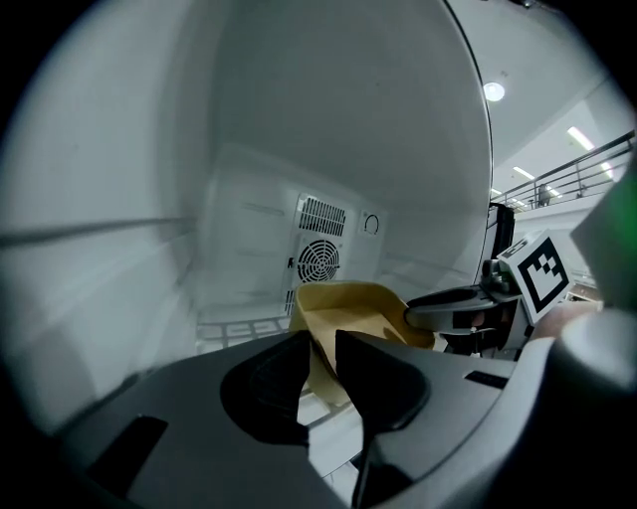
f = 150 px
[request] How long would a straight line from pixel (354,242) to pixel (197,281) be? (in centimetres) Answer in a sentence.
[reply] That's roughly 26.5 cm.
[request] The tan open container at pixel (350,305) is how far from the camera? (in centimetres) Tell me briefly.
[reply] Estimated at 18.2 cm.
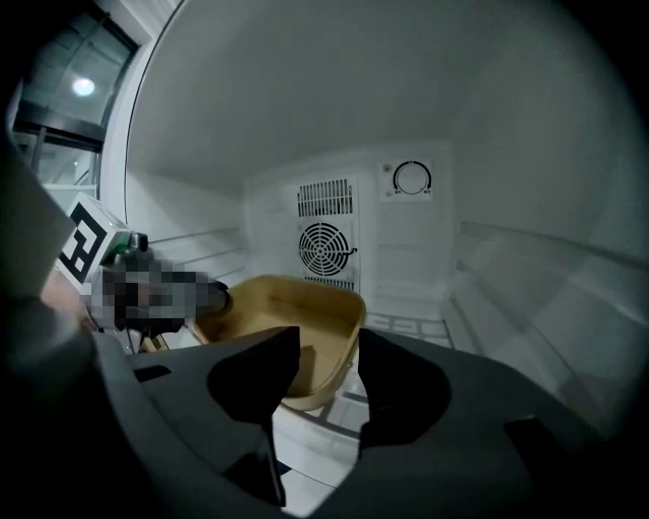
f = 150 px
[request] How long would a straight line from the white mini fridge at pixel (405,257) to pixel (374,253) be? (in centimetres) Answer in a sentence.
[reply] That's roughly 4.0 cm.
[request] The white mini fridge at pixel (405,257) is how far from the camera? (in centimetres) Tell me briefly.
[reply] Estimated at 18.4 cm.
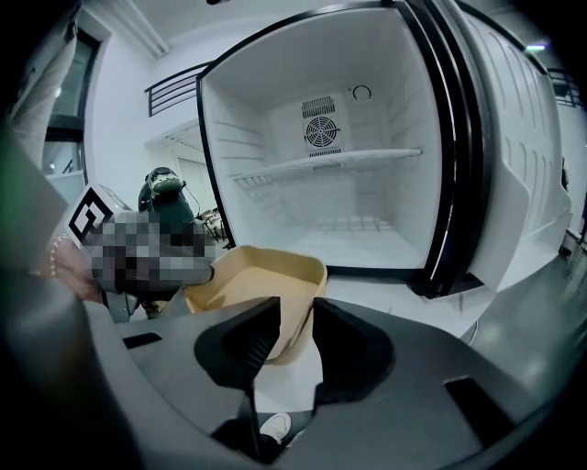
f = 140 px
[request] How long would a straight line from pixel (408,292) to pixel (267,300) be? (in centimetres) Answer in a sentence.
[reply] That's roughly 24.7 cm.
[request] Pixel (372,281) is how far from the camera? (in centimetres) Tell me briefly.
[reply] Estimated at 23.6 cm.
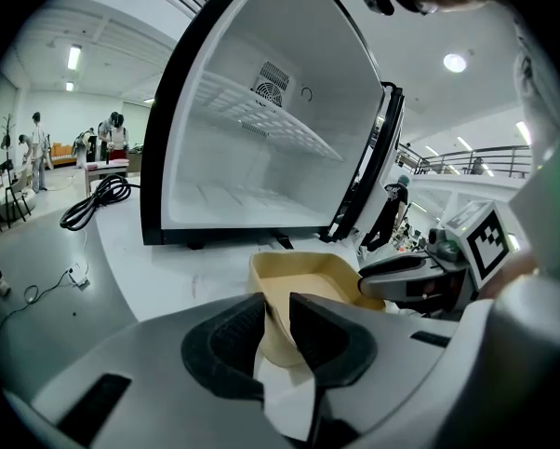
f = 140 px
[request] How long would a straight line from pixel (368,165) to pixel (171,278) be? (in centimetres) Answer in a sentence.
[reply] That's roughly 44.9 cm.
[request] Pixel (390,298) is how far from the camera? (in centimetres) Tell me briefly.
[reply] Estimated at 13.1 cm.
